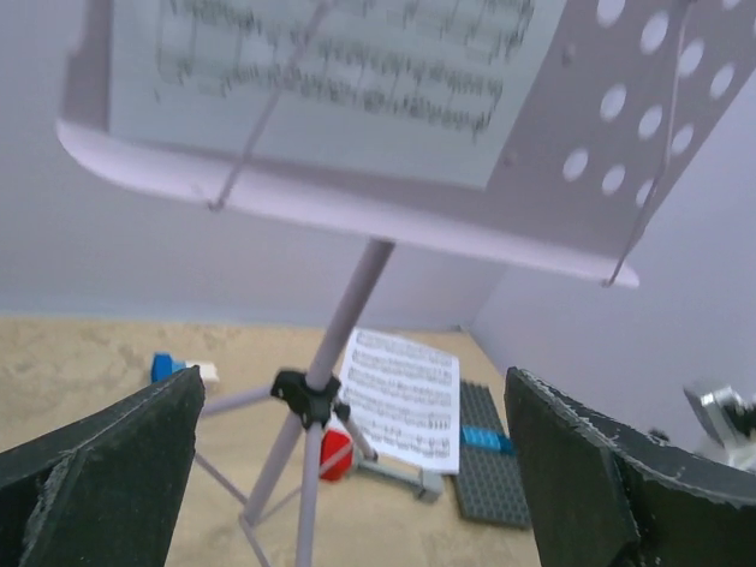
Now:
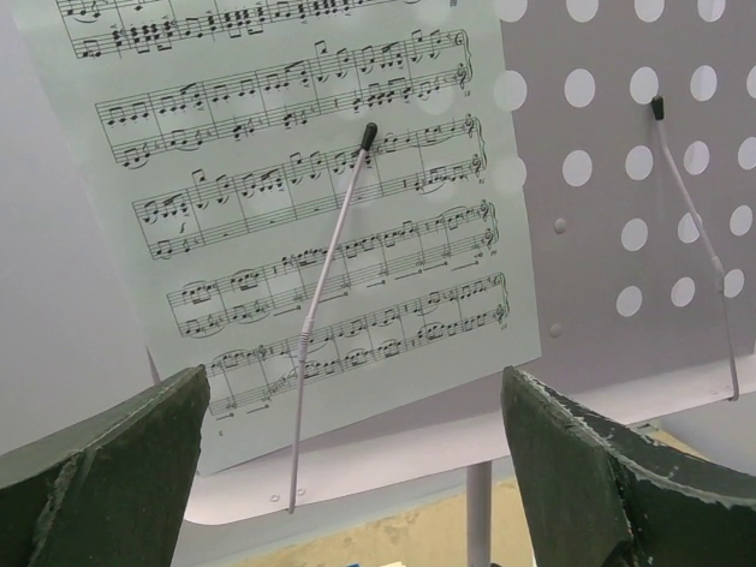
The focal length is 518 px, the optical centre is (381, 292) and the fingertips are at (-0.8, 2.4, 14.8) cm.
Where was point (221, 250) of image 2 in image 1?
out of view
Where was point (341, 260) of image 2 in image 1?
out of view
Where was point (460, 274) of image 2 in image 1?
[471, 60]
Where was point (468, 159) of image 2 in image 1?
out of view
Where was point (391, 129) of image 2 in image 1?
out of view
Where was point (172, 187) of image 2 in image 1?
out of view
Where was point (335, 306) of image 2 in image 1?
[348, 19]
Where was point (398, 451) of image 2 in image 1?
[334, 207]
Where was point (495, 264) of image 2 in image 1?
[502, 71]
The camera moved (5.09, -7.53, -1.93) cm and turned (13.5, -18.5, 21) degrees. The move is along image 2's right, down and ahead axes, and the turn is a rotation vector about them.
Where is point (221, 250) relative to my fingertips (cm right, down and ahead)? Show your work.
Same point in image 1: out of view, so can't triangulate
Depth ≈ 24.5 cm
Right of the camera = (x - centre x) * depth / focal length = (221 - 381) * 24.5 / 518 = -7.6 cm
Down from the camera = (y - centre y) * depth / focal length = (250 - 292) * 24.5 / 518 = -2.0 cm
From the fingertips = (right, down, depth) - fingertips = (-7.6, -2.0, 24.5) - (-0.8, 2.4, 14.8) = (-6.8, -4.4, 9.7) cm
Would closing now pinch that exact spot? no
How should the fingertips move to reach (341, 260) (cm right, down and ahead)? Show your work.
Same point in image 1: out of view, so can't triangulate
Depth ≈ 26.4 cm
Right of the camera = (x - centre x) * depth / focal length = (341 - 381) * 26.4 / 518 = -2.0 cm
Down from the camera = (y - centre y) * depth / focal length = (260 - 292) * 26.4 / 518 = -1.6 cm
From the fingertips = (right, down, depth) - fingertips = (-2.0, -1.6, 26.4) - (-0.8, 2.4, 14.8) = (-1.2, -4.0, 11.6) cm
Would closing now pinch that exact spot? no
